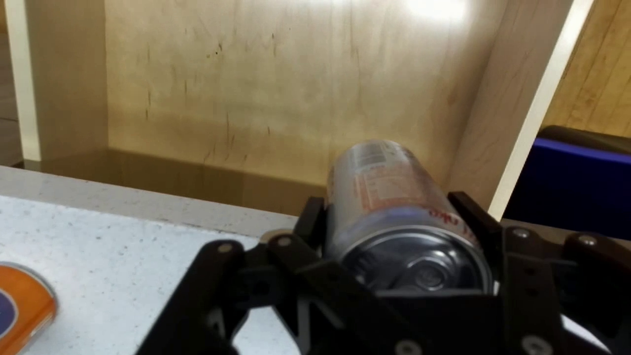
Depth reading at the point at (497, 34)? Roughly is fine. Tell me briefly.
Depth: 12 in.
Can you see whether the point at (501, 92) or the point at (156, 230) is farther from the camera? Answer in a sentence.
The point at (501, 92) is the farther one.
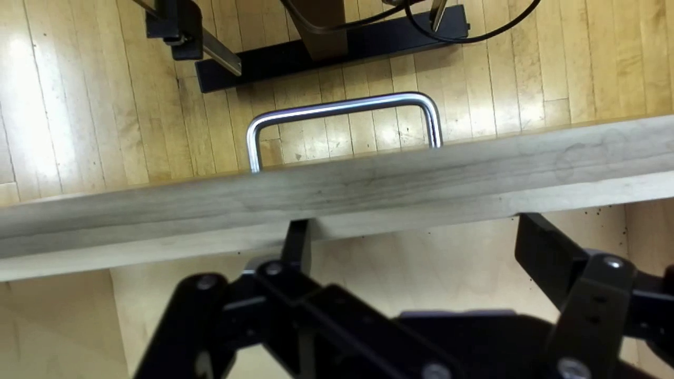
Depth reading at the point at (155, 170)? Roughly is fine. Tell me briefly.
Depth: 38 in.
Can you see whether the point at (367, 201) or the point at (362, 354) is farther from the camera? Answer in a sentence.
The point at (367, 201) is the farther one.
